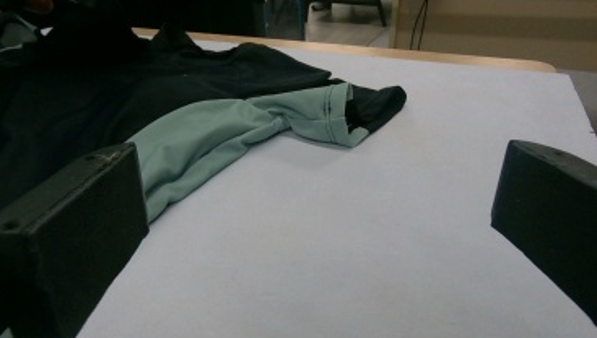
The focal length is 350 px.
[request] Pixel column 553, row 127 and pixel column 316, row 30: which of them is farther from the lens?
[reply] pixel column 316, row 30
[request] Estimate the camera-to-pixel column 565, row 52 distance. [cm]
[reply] 126.0
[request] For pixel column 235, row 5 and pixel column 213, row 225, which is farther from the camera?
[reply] pixel column 235, row 5
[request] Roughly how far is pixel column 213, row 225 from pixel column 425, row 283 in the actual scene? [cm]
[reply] 11.4
